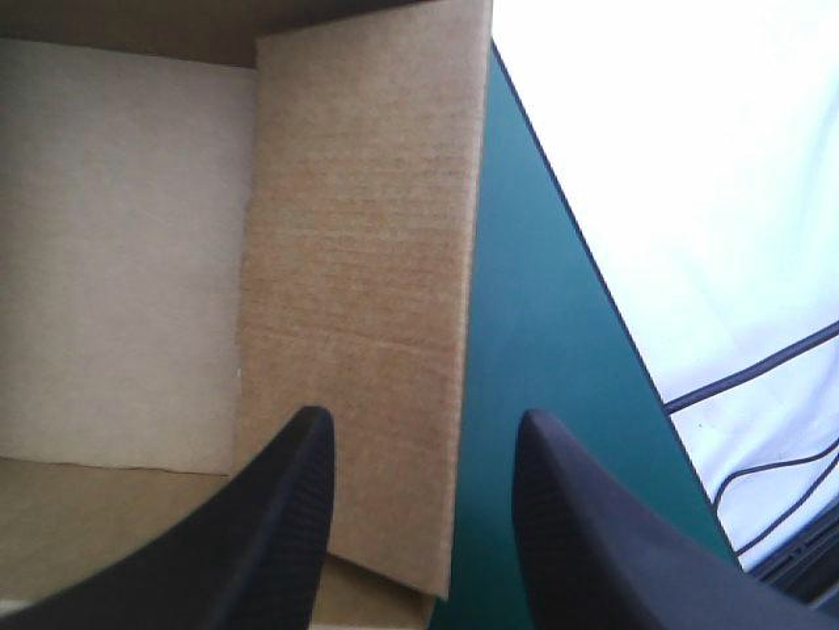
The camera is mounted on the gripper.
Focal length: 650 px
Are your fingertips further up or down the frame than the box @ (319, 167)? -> down
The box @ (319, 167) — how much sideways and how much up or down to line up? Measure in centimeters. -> 3.8 to the left; 2.9 up
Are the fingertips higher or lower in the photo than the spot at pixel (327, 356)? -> lower
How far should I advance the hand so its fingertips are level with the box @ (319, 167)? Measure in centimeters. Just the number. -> 13.5
